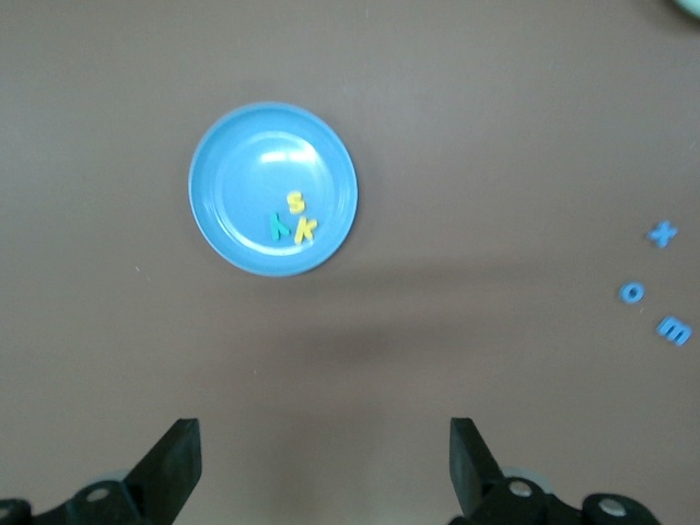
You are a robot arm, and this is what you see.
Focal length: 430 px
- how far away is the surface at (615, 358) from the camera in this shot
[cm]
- 54.5 cm or so.
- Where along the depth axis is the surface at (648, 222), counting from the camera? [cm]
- I'd estimate 51.0 cm.
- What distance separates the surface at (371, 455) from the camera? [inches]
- That's 22.9 in.
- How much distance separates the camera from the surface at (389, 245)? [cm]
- 52.4 cm or so.
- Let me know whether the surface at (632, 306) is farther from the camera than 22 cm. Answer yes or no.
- Yes
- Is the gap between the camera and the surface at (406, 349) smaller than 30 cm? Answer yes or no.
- No
